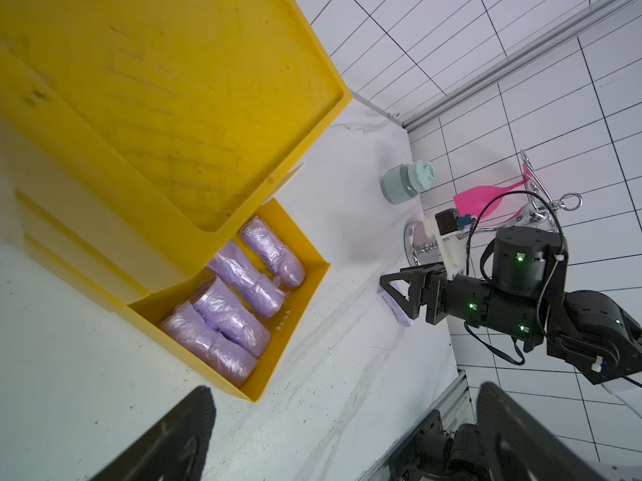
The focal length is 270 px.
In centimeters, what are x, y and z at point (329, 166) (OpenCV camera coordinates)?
(2.0, -13.6, 53.6)

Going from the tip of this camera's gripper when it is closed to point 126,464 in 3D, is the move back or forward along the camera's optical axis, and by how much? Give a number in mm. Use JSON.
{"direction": "back", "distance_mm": 30}

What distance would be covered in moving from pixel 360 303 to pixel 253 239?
25.4cm

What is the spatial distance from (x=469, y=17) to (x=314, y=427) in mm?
749

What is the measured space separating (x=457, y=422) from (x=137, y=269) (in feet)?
2.574

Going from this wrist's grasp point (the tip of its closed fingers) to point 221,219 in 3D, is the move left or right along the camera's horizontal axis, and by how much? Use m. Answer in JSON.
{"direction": "left", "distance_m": 0.052}

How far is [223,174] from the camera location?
0.439ft

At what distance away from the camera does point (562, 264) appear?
0.884 feet

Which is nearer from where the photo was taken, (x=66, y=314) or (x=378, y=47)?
(x=66, y=314)

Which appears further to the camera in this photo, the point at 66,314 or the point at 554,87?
the point at 554,87

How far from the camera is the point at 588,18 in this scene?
537 mm

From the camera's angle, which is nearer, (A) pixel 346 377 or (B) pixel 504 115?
(A) pixel 346 377

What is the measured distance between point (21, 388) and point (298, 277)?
0.862 feet

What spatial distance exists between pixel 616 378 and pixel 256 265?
16.54 inches

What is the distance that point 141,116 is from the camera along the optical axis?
0.115 m

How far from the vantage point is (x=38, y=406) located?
22.7cm

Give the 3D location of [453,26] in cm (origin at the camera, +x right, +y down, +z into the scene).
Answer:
(27.3, -41.2, 53.9)

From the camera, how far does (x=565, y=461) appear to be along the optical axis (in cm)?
5.8

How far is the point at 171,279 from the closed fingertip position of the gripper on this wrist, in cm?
8.7

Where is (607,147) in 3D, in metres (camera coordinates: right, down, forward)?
(0.600, -0.183, 0.528)

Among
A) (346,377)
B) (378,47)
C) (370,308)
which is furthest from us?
(378,47)

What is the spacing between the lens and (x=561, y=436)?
1.887 ft

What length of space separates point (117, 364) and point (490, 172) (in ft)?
2.657

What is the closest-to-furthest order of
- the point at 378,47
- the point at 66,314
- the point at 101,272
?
the point at 101,272, the point at 66,314, the point at 378,47

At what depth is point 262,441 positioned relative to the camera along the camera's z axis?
335 mm

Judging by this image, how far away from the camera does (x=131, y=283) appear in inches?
6.33

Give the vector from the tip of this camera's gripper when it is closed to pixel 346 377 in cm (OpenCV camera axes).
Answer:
(3.7, 16.3, 35.2)
